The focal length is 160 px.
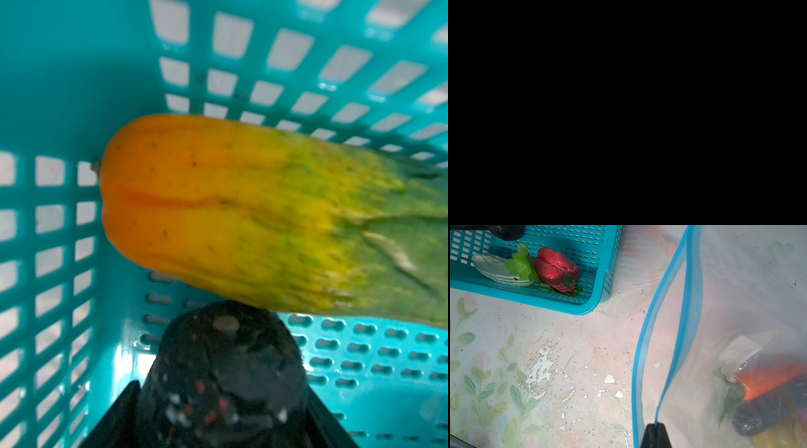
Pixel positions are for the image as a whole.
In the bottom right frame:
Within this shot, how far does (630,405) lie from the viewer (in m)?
0.32

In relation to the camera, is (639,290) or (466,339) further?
(466,339)

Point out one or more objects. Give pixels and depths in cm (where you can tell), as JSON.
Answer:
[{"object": "red pepper", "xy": [556, 270], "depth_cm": 30.0}, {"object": "orange carrot", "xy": [774, 378]}, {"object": "pale leafy vegetable", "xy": [497, 270], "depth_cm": 35.2}, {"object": "zipper", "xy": [683, 322]}, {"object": "dark eggplant", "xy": [759, 413]}, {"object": "yellow fruit", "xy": [784, 446]}]

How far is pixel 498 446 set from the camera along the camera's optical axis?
0.41 meters

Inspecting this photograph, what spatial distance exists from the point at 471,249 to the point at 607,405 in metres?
0.40

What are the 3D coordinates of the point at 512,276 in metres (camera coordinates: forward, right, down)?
(0.343, -0.212, -0.103)

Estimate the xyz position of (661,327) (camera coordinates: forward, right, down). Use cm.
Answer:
(30.8, 6.5, -1.5)

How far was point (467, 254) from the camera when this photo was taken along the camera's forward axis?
1.252ft

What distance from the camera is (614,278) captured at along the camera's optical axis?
1.104ft

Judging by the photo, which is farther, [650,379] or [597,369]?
[597,369]

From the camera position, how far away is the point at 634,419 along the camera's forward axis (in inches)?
12.60

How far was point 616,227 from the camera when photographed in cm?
22.8

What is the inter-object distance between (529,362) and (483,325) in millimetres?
140

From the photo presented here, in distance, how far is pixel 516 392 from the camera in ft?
1.31

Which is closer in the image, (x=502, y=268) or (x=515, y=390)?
(x=502, y=268)

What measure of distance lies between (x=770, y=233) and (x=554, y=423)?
1.775 feet

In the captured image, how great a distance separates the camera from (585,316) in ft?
1.16

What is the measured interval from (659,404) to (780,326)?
252 mm
